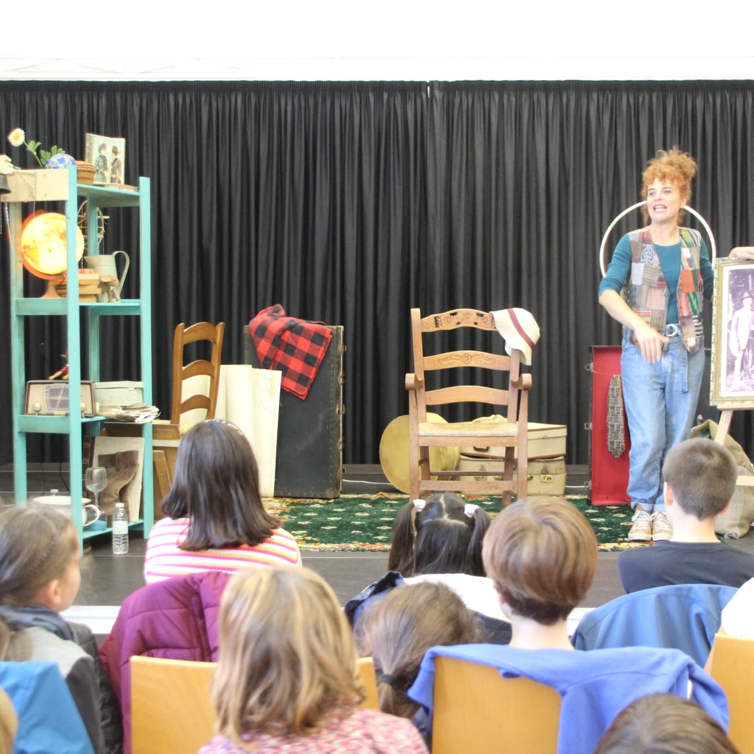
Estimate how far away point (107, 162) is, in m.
4.289
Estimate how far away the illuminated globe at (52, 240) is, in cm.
412.9
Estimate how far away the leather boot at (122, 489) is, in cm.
439.1
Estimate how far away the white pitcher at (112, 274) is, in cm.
421.5
